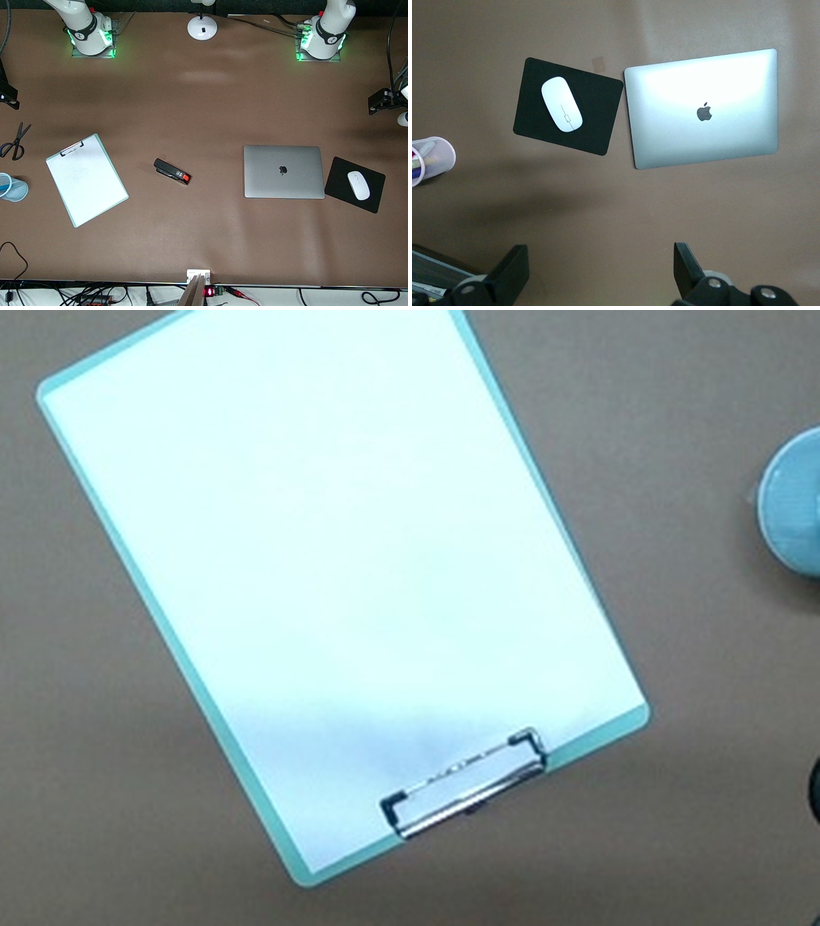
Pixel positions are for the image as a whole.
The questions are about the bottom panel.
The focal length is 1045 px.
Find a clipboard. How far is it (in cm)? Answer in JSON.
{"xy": [337, 540], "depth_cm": 56.3}
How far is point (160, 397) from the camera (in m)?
0.552
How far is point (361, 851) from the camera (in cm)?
58.7
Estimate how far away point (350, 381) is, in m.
0.551
